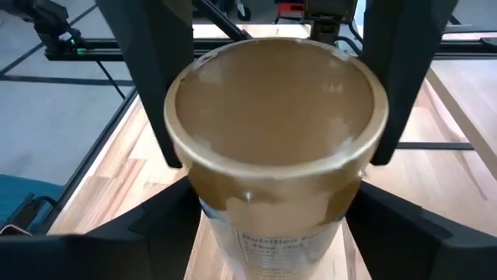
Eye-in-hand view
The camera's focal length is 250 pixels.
required vertical fingertip shift to the tan-lidded jar, wrist frame - 4.1 centimeters up
